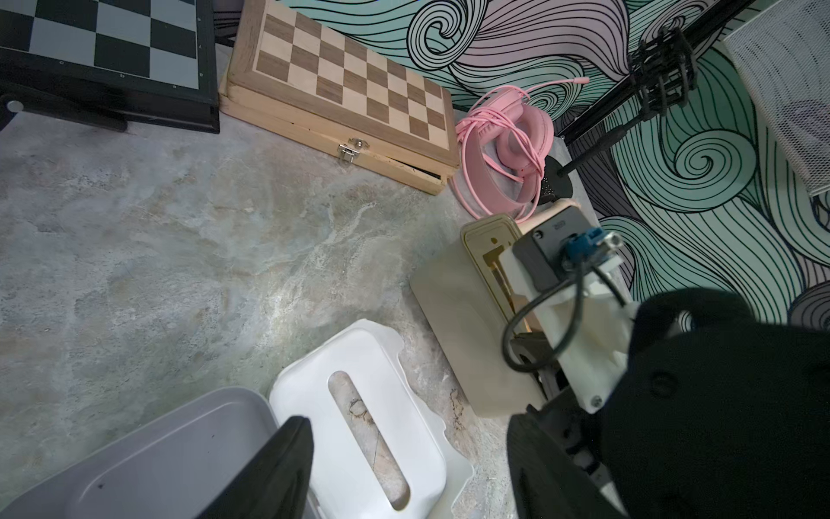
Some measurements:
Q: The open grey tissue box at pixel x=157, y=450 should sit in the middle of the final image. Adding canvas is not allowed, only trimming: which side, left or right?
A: right
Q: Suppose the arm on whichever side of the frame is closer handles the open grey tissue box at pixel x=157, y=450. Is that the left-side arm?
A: yes
